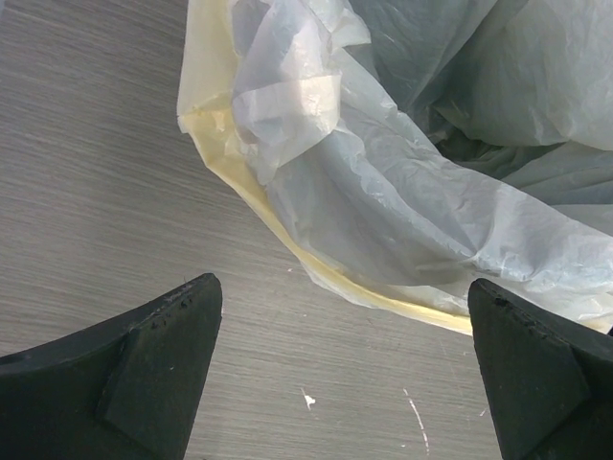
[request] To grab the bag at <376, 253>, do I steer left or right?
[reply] Right.
